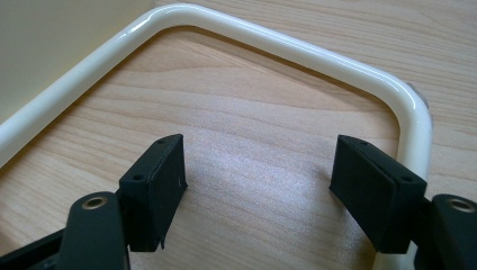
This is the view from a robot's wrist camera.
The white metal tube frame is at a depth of 12 centimeters.
